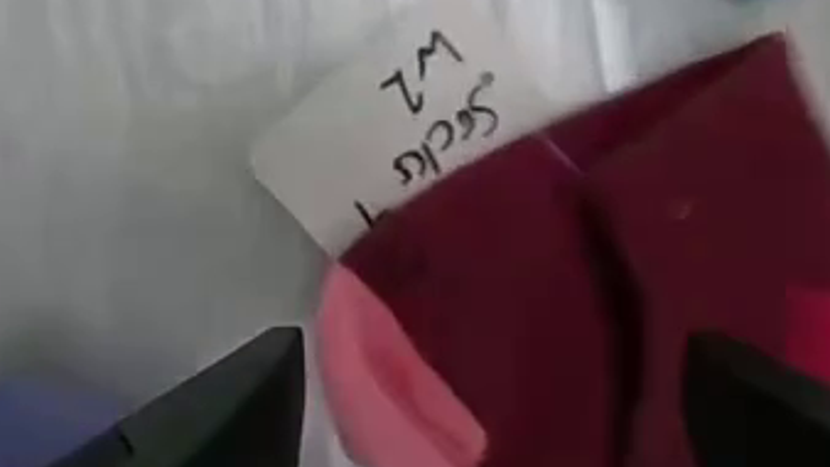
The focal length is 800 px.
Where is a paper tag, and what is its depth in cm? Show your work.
Position in the image: (394, 131)
Edges: (277, 198), (509, 46)
Apparent size = √((509 - 277)² + (198 - 46)²) = 277 px
True size ≈ 5.1 cm
Distance from the camera = focal length × true size / apparent size = 800 × 5.1 / 277 = 14.7 cm
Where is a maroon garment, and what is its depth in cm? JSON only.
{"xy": [654, 301], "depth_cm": 14.3}
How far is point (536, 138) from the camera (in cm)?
14.1
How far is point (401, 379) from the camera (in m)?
0.133
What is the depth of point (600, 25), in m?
0.152
